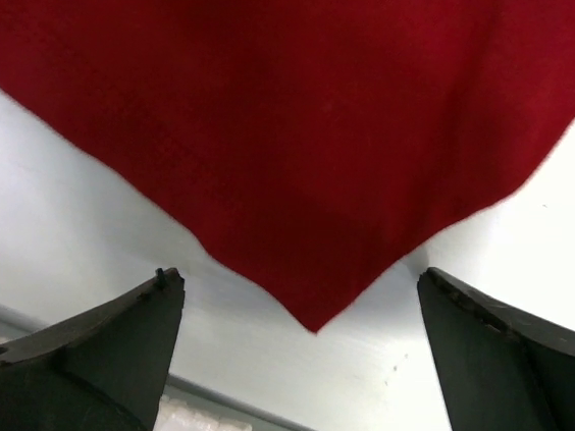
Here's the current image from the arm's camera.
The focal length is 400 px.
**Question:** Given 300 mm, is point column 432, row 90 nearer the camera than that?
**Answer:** yep

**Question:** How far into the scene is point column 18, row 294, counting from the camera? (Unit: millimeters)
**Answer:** 168 mm

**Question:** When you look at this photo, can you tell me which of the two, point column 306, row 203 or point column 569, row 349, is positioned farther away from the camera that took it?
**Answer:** point column 306, row 203

